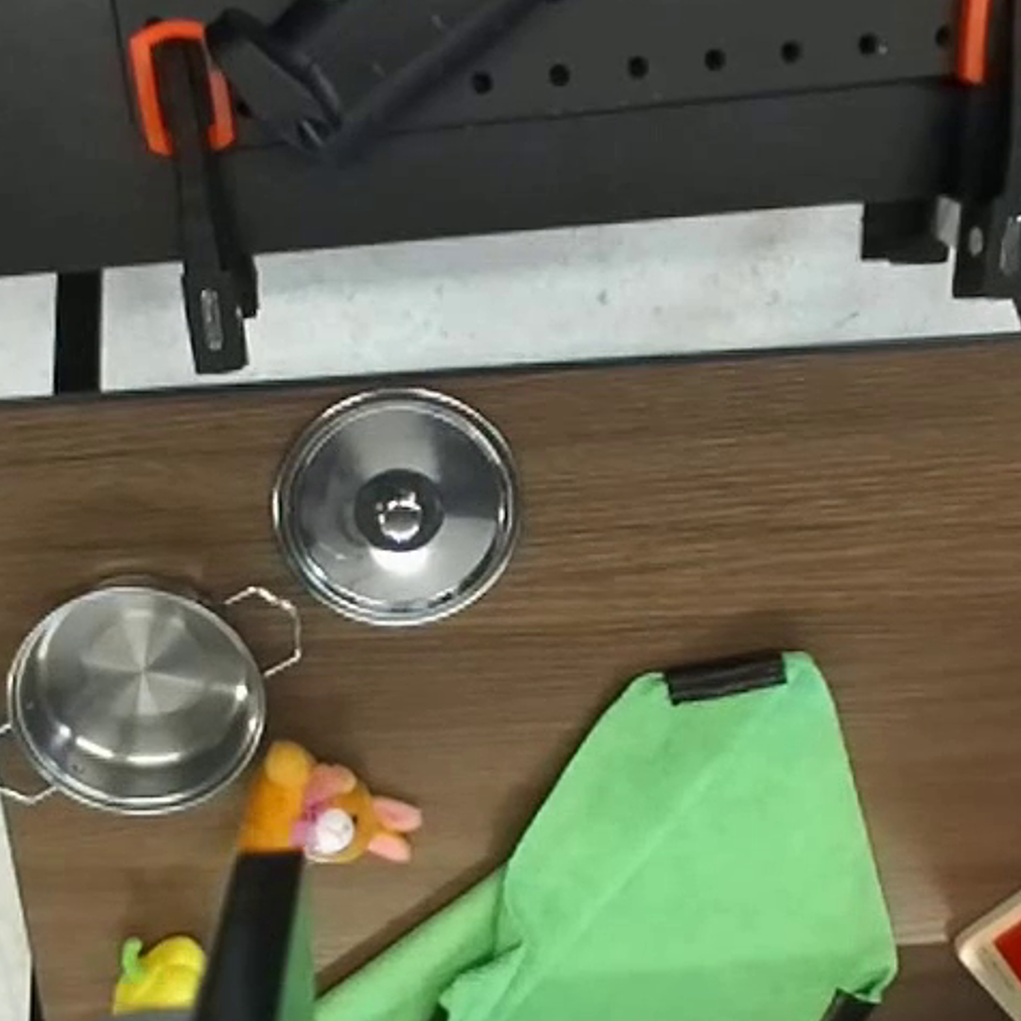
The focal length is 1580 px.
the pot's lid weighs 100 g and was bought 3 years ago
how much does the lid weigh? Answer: 100 g
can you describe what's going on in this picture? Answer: it's a top-down view of a brown wood-look table with a pot, a separate lid, a small orange toy with pink ears, something yellow and a spread-out green cloth. a dark panel with a row of holes and some orange and black clamps runs along the top. part of a dark gripper pokes in at the bottom.
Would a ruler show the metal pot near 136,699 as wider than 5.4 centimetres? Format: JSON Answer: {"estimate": true}
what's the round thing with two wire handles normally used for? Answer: cooking food
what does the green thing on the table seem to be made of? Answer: it looks like soft fabric.
